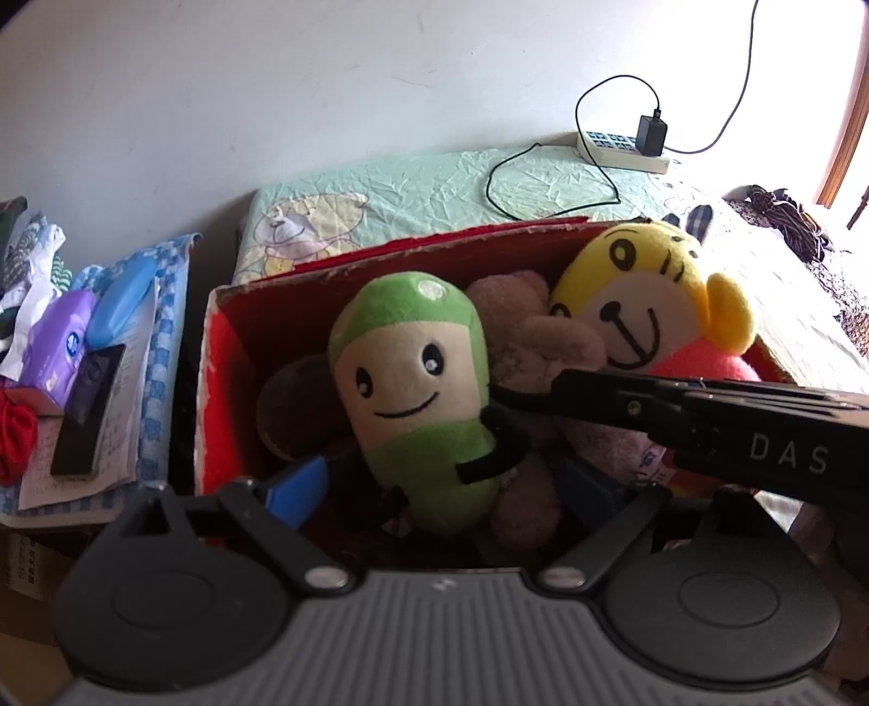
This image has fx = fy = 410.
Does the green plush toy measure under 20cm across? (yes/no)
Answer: yes
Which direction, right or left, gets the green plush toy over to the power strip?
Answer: right
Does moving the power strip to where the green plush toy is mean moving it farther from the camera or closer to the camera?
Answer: closer
